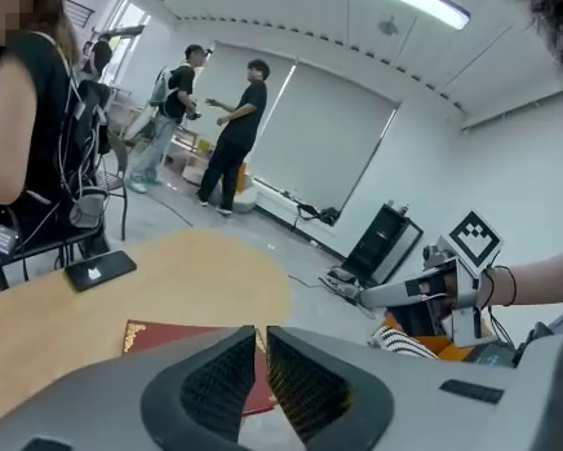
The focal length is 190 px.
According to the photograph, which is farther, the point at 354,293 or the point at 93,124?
the point at 354,293

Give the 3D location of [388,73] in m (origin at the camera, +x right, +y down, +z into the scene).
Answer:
(1.638, -2.280, 2.369)

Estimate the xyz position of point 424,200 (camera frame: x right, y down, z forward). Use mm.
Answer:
(2066, -365, 2531)

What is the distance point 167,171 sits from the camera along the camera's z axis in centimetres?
279.9

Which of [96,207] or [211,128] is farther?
[211,128]

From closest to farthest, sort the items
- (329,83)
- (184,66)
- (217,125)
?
(184,66) → (329,83) → (217,125)

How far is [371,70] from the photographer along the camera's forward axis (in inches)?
96.09

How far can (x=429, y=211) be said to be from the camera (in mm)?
2523

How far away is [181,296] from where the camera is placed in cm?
43.8

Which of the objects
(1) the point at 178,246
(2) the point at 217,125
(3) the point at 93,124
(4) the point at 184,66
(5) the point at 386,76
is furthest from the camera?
(2) the point at 217,125

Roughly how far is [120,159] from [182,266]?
3.213 ft

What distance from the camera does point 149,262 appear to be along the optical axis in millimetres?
470

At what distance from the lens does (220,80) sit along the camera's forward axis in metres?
3.10

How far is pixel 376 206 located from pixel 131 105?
5114mm

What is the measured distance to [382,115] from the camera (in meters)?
2.68

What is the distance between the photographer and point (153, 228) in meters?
1.40

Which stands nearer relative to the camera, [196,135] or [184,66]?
[184,66]

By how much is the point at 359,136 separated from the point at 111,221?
328.2 cm

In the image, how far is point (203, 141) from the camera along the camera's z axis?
105.20 inches

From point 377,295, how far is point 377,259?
2601 millimetres

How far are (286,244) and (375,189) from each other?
155.1cm

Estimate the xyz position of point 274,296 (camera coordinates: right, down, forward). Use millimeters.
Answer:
(-22, 245, 645)

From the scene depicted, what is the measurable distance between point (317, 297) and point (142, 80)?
5047 millimetres
